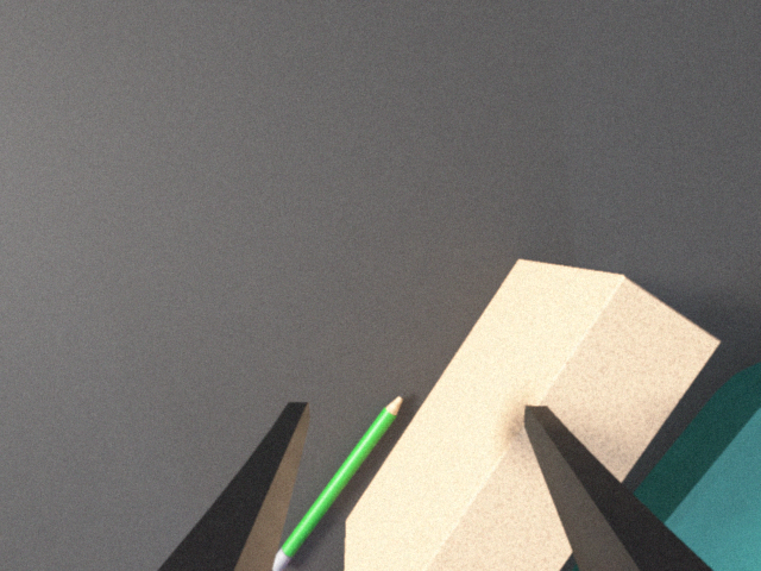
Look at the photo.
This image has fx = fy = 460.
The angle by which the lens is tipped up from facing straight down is 7 deg.
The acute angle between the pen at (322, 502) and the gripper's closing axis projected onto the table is 54 deg.
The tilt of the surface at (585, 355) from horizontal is 0 deg.
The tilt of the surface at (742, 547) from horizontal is 0 deg.
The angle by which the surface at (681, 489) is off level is 89 deg.
